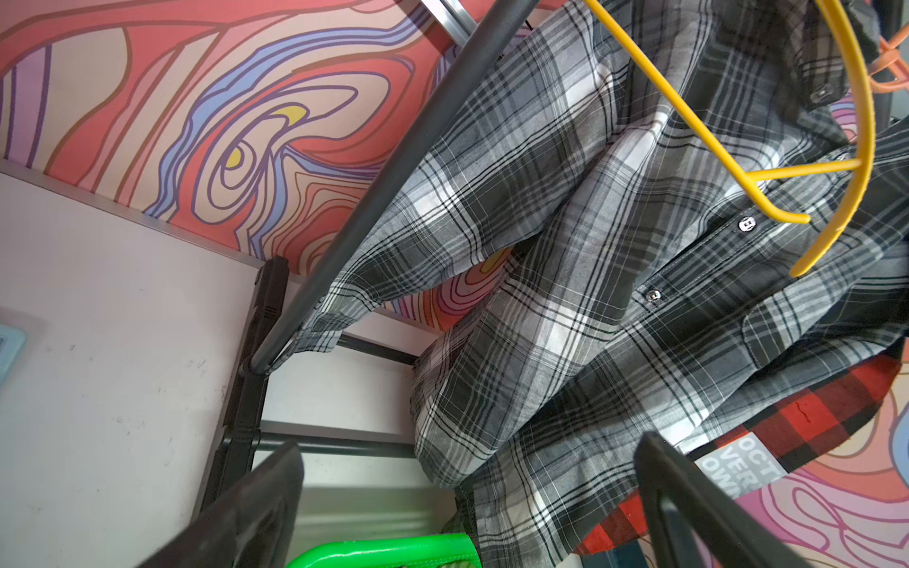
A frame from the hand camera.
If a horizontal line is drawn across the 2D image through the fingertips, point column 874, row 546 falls below it.
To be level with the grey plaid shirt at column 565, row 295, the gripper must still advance 201 mm.
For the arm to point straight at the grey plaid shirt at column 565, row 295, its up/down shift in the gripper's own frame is 61 mm down.
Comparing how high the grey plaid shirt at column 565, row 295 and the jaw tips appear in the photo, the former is higher.
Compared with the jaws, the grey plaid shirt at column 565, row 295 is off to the right.
